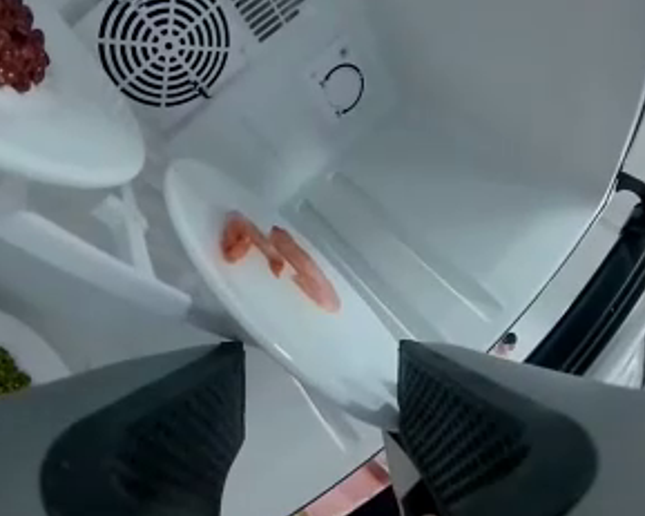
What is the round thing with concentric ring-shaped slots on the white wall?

It is a vent grille, like a fan cover.

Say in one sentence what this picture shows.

It shows a two-fingered gripper inside a white fridge-like compartment, in front of a white plate with pinkish-orange food on it.

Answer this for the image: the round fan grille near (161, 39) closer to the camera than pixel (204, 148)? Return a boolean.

true

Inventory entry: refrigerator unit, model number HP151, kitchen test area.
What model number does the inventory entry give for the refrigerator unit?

HP151

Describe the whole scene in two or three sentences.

A gripper with two dark, ridged fingertips reaches into the white interior of what looks like a fridge. A white plate holding pinkish-orange pieces of food sits tilted in the view, with a dark red bunch of something on another white surface at the upper left. A round vent with concentric slots is set in the back wall, and part of something green shows at the left edge.

